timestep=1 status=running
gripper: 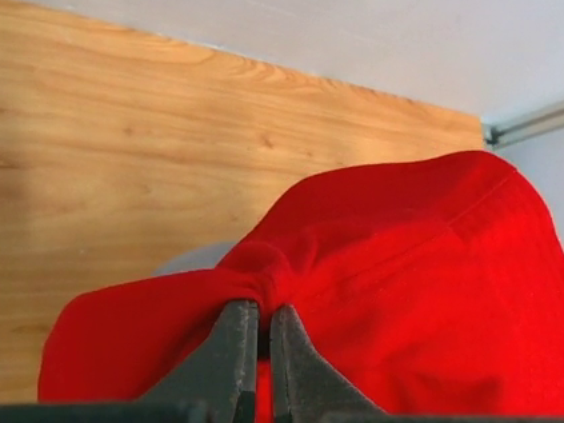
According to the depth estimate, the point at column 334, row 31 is 563 millimetres from the camera.
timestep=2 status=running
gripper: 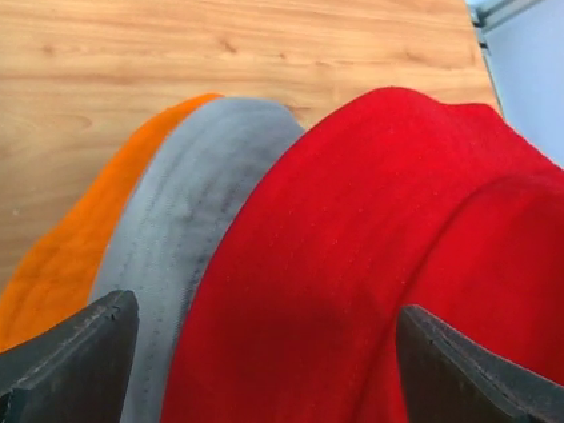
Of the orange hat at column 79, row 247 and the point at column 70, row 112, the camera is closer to the orange hat at column 79, row 247.
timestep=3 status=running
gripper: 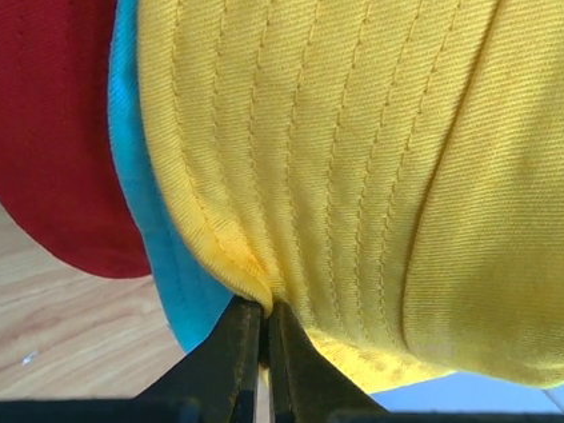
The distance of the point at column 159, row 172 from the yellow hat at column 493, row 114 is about 65 millimetres.
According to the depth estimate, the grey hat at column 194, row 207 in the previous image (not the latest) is 199 millimetres from the camera.
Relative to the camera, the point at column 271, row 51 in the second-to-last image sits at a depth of 504 millimetres.
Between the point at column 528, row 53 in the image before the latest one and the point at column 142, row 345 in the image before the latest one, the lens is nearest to the point at column 142, row 345 in the image before the latest one.
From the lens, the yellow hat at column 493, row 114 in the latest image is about 104 millimetres away.
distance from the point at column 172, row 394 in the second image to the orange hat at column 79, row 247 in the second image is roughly 58 millimetres
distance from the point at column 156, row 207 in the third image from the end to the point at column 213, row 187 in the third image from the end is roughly 64 millimetres
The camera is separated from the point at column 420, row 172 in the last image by 109 millimetres.
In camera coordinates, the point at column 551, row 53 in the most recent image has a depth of 101 millimetres.
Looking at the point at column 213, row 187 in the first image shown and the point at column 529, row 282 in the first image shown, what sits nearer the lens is the point at column 529, row 282 in the first image shown.
